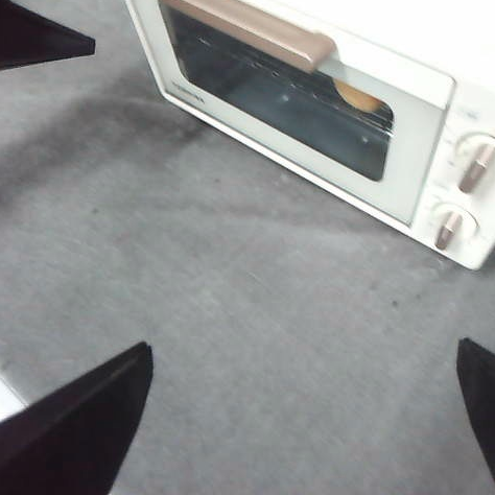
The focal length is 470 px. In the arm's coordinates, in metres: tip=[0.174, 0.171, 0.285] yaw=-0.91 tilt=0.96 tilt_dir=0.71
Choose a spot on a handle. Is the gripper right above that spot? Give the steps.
Handle: at (302, 48)
Going straight down, the gripper lands at: (329, 485)
Gap right in the picture ≈ -0.007 m
Gap up in the picture ≈ 0.216 m
Picture right, in the arm's axes = (cos(yaw), sin(yaw)) = (cos(-0.91), sin(-0.91)) = (0.614, -0.790)
Picture up, in the arm's axes = (-sin(yaw), cos(yaw)) = (0.790, 0.614)
Move = gap right × picture right + gap up × picture up = -0.007 × (0.614, -0.790) + 0.216 × (0.790, 0.614) = (0.166, 0.138) m
New position = tip + move = (0.174, 0.171) + (0.166, 0.138) = (0.340, 0.309) m
Length of the move = √(0.166² + 0.138²) = 0.216 m
Lined up (within 0.02 m)? 0.216 ≥ 0.02, so no
